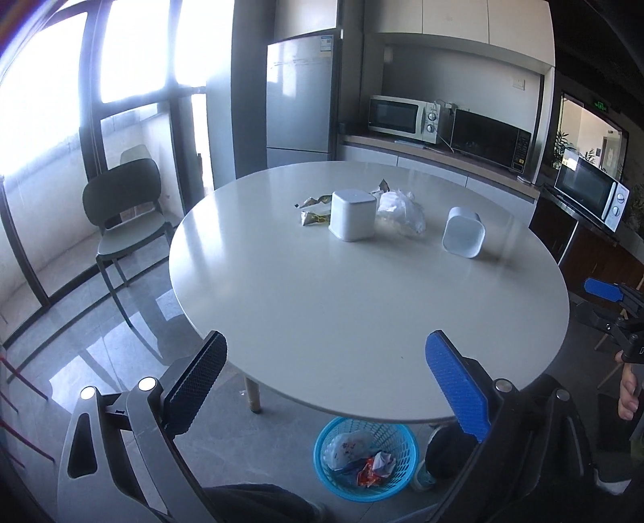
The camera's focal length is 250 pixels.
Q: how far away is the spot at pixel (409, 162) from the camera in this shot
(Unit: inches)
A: Roughly 46.3 in
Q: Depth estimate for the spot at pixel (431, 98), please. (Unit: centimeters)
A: Roughly 129.3 cm
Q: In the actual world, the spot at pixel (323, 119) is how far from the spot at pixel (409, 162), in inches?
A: Roughly 21.6 in
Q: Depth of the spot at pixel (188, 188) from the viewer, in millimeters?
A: Roughly 1789 mm
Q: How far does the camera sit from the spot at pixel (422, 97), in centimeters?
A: Roughly 132.2 cm
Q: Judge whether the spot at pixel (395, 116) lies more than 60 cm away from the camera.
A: Yes
